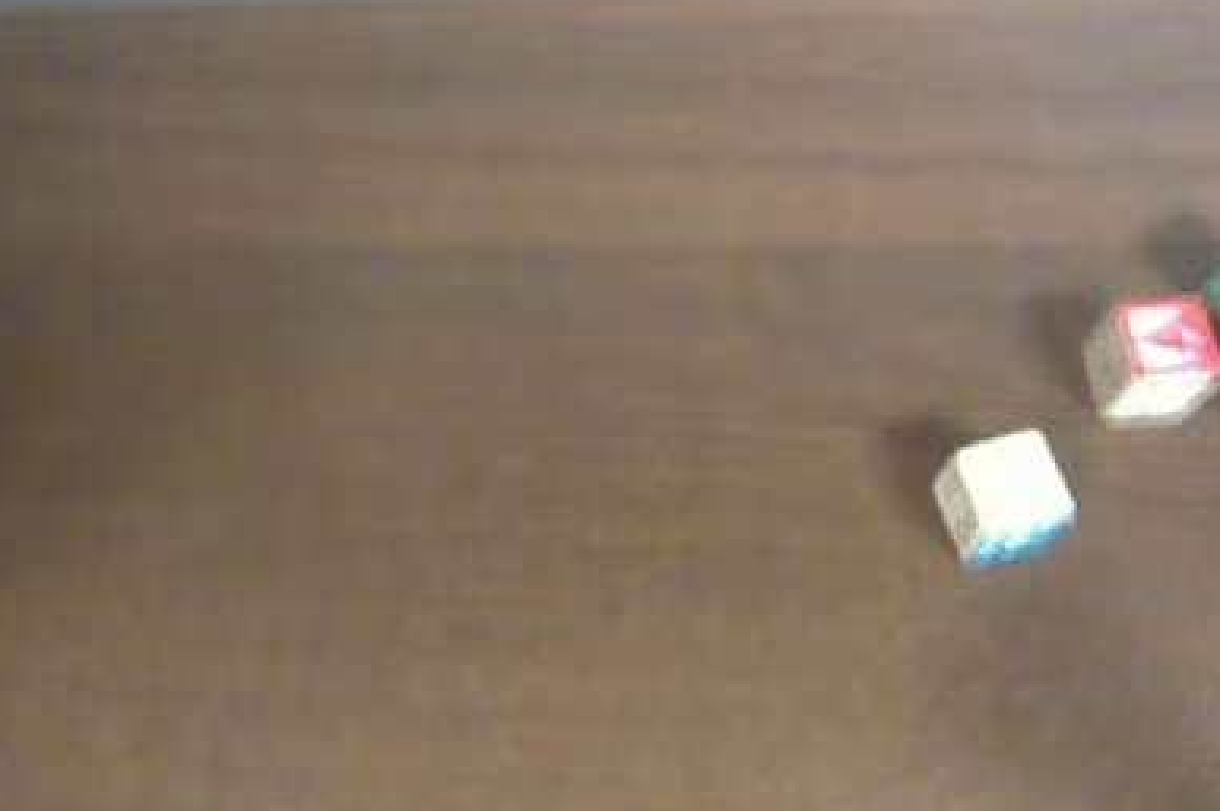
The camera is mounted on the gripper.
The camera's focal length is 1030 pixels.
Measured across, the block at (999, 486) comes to 3.8 cm.
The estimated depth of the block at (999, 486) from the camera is 33.6 cm.
